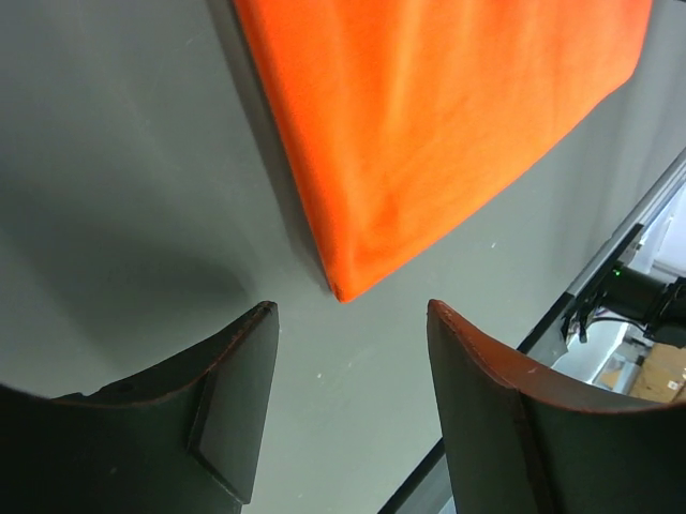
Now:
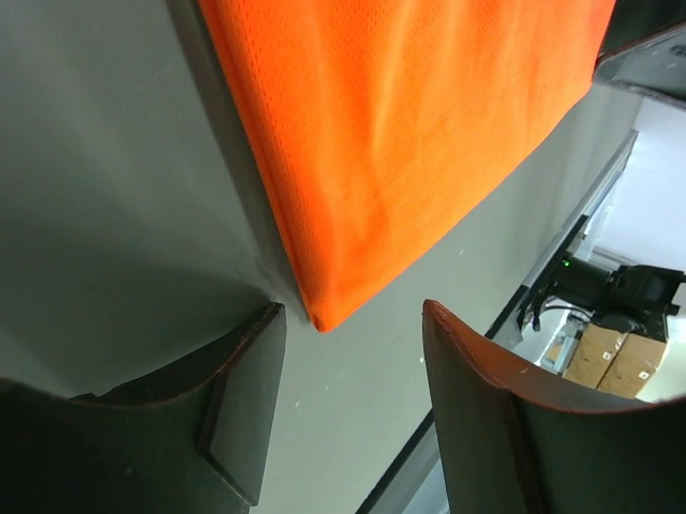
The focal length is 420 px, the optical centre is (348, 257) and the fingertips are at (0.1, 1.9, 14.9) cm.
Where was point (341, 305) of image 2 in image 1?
[361, 276]
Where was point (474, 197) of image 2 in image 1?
[498, 180]
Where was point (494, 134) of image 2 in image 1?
[516, 118]
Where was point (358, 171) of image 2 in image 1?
[376, 145]
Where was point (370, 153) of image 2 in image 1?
[388, 128]
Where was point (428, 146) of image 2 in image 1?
[448, 124]
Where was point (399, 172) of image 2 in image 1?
[418, 149]
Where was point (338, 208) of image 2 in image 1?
[356, 179]
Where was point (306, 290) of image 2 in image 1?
[325, 258]
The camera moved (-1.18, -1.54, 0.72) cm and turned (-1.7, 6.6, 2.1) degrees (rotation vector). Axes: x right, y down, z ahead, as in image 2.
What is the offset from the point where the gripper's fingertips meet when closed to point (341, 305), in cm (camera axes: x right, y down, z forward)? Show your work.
Match in image 1: (361, 276)
Lens distortion: small
Without the rotation = (361, 276) rotated by (1.7, -6.6, -2.1) degrees = (313, 264)
Shift in y = 264 - 305 = -41 px
Pixels from centre = 264 - 257 = 7 px
Depth = (focal length · move down - pixels from centre · move ahead) / shift = (420 · (-1.54) - 7 · 0.72) / (-41) = (-646.8 - 5.04) / (-41) = -651.84 / (-41) = 15.9 cm
Right of the camera = (x - centre x) · depth / focal length = (341 - 348) · 15.9 / 420 = -0.3 cm
Down from the camera = (y - centre y) · depth / focal length = (305 - 257) · 15.9 / 420 = 1.8 cm
From the fingertips = (right, down, depth) - fingertips = (-0.3, 1.8, 15.9) - (0.1, 1.9, 14.9) = (-0.4, -0.1, 1.0) cm
Would closing now pinch that exact spot? maybe
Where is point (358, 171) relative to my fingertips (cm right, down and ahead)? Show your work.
Match in image 1: (376, 145)
Lens distortion: small
Without the rotation = (376, 145) rotated by (1.7, -6.6, -2.1) degrees = (323, 132)
Shift in y = 132 - 171 = -39 px
Pixels from centre = 132 - 257 = -125 px
Depth = (focal length · move down - pixels from centre · move ahead) / shift = (420 · (-1.54) - (-125) · 0.72) / (-39) = (-646.8 - (-90)) / (-39) = -556.8 / (-39) = 14.3 cm
Right of the camera = (x - centre x) · depth / focal length = (358 - 348) · 14.3 / 420 = 0.3 cm
Down from the camera = (y - centre y) · depth / focal length = (171 - 257) · 14.3 / 420 = -2.9 cm
From the fingertips = (right, down, depth) - fingertips = (0.3, -2.9, 14.3) - (0.1, 1.9, 14.9) = (0.2, -4.8, -0.6) cm
Would closing now pinch that exact spot? no
